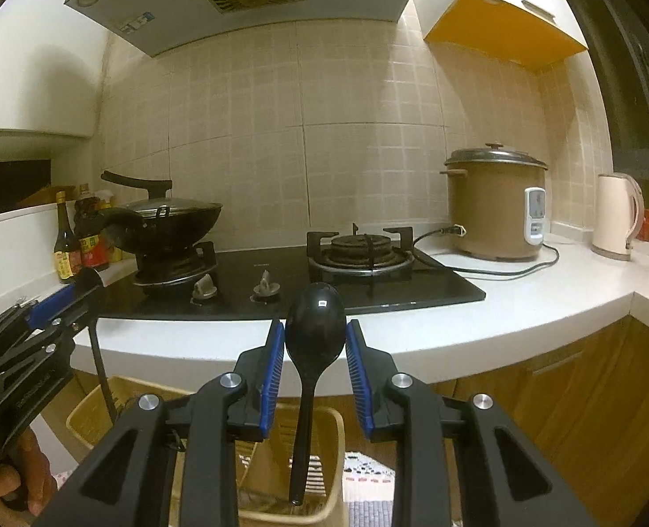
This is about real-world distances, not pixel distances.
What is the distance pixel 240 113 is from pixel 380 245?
1.933ft

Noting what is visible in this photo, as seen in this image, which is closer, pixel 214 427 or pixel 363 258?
pixel 214 427

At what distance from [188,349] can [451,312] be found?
0.313 metres

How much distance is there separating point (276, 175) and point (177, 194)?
0.333 m

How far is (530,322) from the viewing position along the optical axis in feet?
0.837

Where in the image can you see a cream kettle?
(618, 215)

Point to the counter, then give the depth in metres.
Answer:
(516, 304), 0.305 metres

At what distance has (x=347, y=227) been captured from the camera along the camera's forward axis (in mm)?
808

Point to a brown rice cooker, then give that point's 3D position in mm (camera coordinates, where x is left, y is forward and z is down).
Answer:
(494, 207), at (-350, 472, -115)

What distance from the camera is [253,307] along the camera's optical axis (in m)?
0.353

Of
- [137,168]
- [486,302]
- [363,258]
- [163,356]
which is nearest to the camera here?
[163,356]

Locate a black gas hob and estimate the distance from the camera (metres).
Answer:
[361,277], 0.448 metres

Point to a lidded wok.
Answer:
(167,224)

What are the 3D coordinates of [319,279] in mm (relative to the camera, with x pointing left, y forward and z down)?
(8, 455, 26)

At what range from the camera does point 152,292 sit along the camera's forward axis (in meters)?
0.432

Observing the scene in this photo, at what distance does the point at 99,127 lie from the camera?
67.7 cm

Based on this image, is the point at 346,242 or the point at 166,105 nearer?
the point at 346,242

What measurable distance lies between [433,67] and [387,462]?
1.012 metres

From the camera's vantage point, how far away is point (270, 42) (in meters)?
0.646

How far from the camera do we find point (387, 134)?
737mm

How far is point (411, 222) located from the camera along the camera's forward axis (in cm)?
80.7

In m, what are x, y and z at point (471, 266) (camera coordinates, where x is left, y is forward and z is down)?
(-0.288, 0.476, 0.006)
